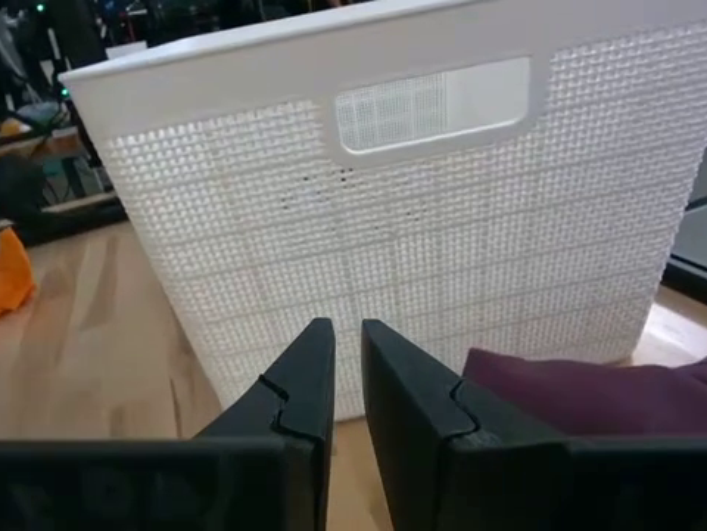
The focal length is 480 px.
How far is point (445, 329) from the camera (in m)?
0.258
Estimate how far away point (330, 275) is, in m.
0.230
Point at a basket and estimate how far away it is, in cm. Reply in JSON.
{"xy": [410, 162], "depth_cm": 20.3}
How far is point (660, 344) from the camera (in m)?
0.301
